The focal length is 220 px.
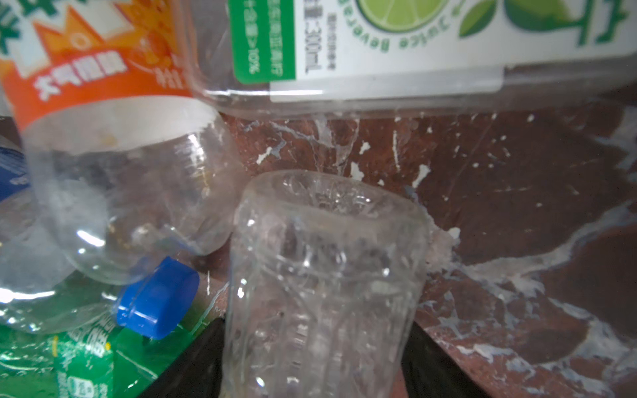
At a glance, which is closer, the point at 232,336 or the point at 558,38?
the point at 558,38

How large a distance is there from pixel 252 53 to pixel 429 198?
8.8 centimetres

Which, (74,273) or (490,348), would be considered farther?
(490,348)

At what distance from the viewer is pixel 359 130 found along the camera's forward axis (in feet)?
0.328

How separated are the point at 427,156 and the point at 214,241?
92 millimetres

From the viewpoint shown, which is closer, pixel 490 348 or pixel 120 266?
pixel 120 266

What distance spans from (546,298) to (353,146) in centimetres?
10.7

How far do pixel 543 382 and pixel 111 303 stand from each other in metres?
0.202

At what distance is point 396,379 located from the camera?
12.2cm

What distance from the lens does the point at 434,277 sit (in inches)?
4.23

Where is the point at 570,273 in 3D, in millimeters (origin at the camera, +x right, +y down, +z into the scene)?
(112, 29, 96)

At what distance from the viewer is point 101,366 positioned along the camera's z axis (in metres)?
0.110

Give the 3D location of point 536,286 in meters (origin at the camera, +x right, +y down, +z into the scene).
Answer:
(0.101, 0.036, 0.100)

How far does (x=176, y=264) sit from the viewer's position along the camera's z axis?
107 millimetres

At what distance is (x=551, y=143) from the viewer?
8.8 centimetres

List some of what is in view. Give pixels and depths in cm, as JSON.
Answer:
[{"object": "green-tinted bottle", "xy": [86, 362], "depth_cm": 10.9}, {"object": "lime-label bottle", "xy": [396, 41], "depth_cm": 5.5}, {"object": "marble tabletop", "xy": [517, 172], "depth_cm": 9.2}, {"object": "orange-label bottle", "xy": [103, 86], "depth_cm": 5.7}]

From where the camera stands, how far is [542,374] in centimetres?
10.7

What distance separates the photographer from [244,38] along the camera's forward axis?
0.197 ft
